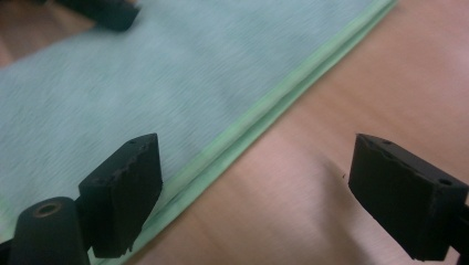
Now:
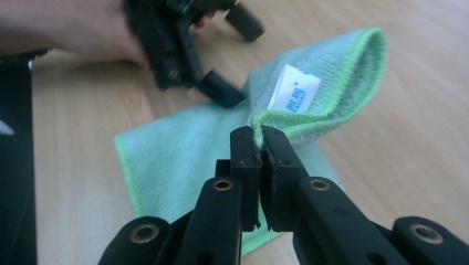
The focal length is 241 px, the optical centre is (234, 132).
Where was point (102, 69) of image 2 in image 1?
out of view
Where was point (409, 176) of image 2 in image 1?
[377, 57]
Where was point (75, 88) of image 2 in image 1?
out of view
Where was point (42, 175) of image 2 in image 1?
out of view
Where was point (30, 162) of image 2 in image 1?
out of view
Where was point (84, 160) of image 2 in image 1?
out of view
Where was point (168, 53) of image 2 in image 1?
out of view
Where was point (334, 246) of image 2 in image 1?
on the gripper
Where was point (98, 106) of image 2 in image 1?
out of view
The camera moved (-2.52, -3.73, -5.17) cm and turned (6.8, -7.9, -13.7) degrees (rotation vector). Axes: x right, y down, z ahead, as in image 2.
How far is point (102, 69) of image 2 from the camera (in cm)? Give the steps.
Match in image 1: out of view, so can't triangulate
Depth ≈ 26.5 cm
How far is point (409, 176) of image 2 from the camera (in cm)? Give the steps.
Match in image 1: (377, 57)
Lens distortion: small
Without the rotation = (377, 57) rotated by (-6.8, 7.9, 13.7) degrees = (434, 124)
Parallax in y = 124 − 176 = -52 px
Pixels from centre = 124 − 132 = -8 px
Depth = (focal length × move down − pixels from centre × move ahead) ÷ parallax = (241 × (-3.73) − (-8) × (-5.17)) ÷ (-52) = (-898.93 − 41.36) ÷ (-52) = -940.29 ÷ (-52) = 18.1 cm
